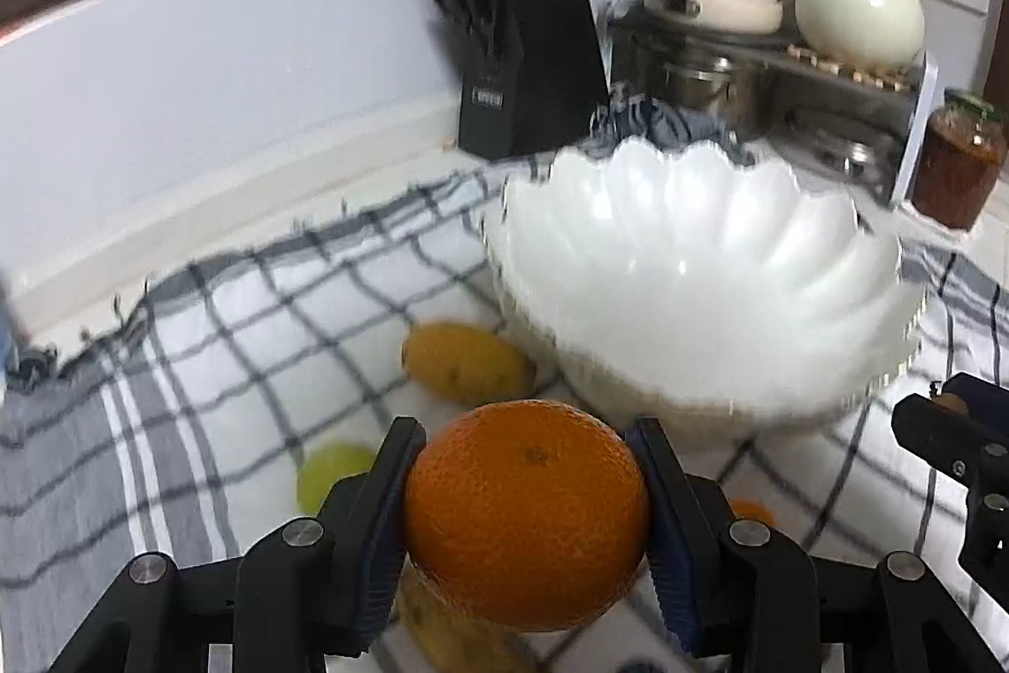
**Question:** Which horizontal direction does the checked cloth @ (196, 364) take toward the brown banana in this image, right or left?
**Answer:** right

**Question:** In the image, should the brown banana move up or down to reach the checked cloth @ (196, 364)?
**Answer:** up

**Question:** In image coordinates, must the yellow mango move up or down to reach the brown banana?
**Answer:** down

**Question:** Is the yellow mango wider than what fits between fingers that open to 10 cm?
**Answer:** no

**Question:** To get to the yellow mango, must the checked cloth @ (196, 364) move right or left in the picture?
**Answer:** right

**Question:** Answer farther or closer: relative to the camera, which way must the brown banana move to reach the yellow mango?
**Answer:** farther

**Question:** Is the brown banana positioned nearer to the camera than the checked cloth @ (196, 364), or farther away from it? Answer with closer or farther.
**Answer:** closer

